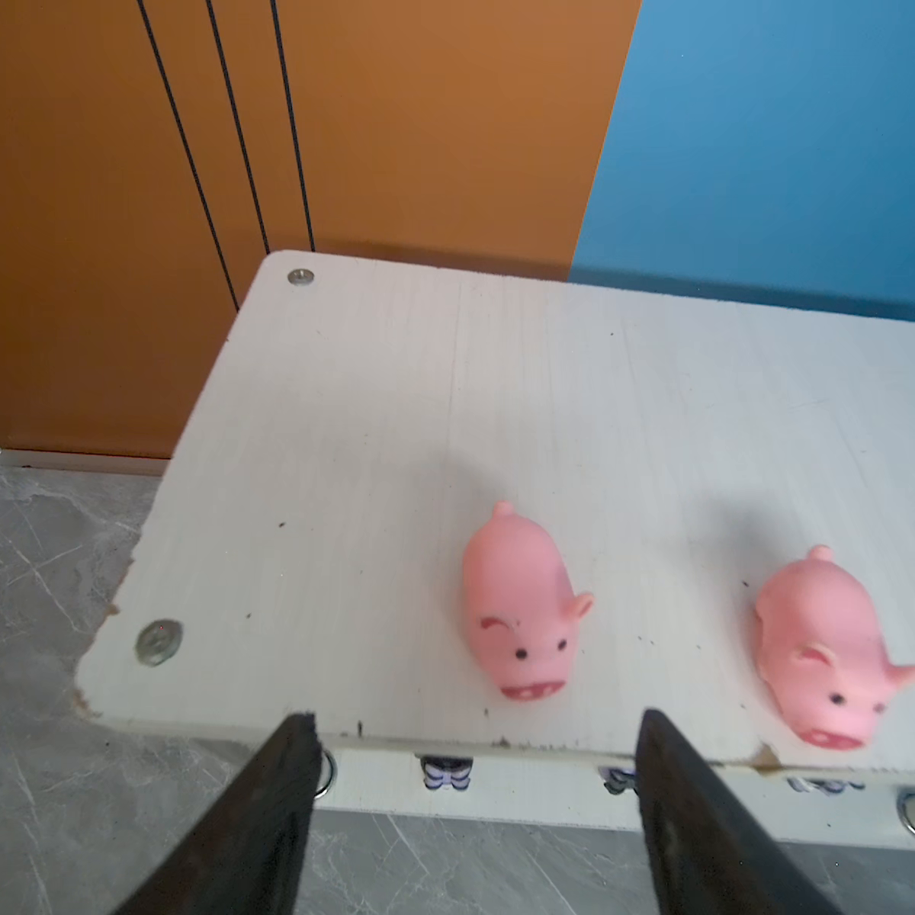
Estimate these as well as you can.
Estimate the small pink soft-looking pig at pixel <521, 605>'s real width, not how big it looks in the image. [metres] A rough figure will do. Answer in a sentence.
The real width of the small pink soft-looking pig at pixel <521, 605> is roughly 0.03 m.
How far from the camera would you say the small pink soft-looking pig at pixel <521, 605> is? [metres] A rough figure will do. Answer in a sentence.
The small pink soft-looking pig at pixel <521, 605> has a depth from the camera of 0.14 m.
Give the depth of the corner screw at pixel <161, 637> relative to the camera. [metres] A rough figure will do. Answer in a sentence.
The corner screw at pixel <161, 637> appears at a camera distance of 0.15 m.
How far does the corner screw at pixel <161, 637> sit from the small pink soft-looking pig at pixel <521, 605>? [metres] A rough figure will do. Answer in a sentence.
The actual distance between the small pink soft-looking pig at pixel <521, 605> and the corner screw at pixel <161, 637> is close to 0.10 m.
